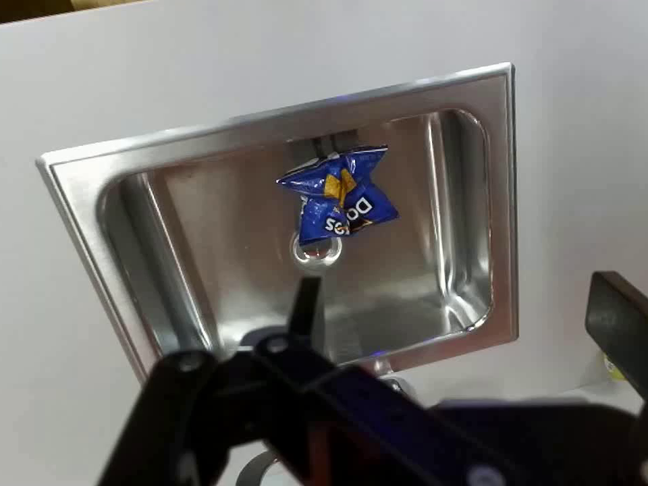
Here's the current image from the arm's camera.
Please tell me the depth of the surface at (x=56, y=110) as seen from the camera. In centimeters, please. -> 47.0 cm
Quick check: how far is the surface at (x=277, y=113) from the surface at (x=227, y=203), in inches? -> 7.0 in
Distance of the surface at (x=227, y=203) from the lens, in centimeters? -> 63.2 cm
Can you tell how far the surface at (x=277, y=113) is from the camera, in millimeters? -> 491 mm
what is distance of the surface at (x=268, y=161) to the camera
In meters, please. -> 0.614 m
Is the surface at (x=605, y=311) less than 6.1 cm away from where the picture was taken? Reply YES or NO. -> NO
